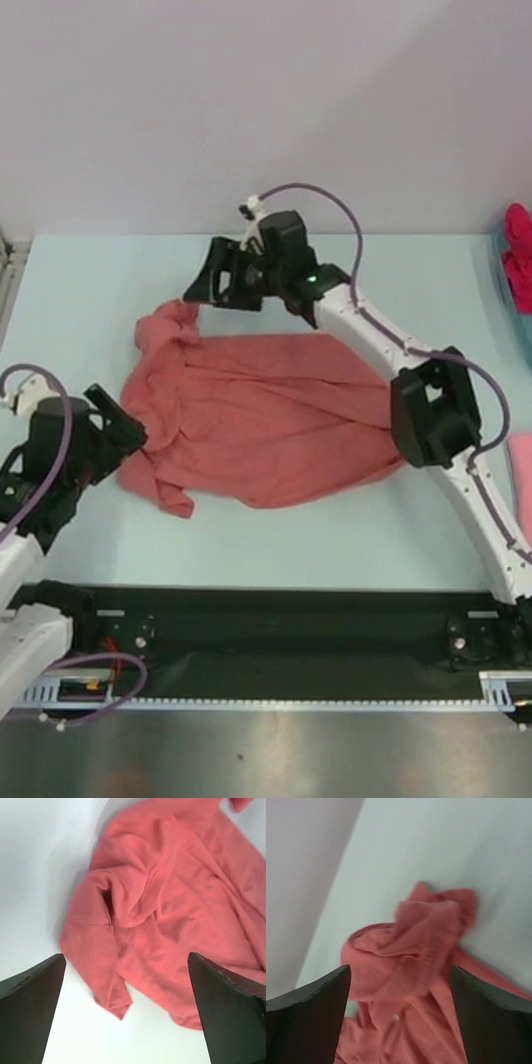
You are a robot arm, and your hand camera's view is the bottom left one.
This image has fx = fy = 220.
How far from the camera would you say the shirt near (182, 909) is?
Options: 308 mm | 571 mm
308 mm

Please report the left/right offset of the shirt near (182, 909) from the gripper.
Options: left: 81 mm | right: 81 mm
right: 81 mm

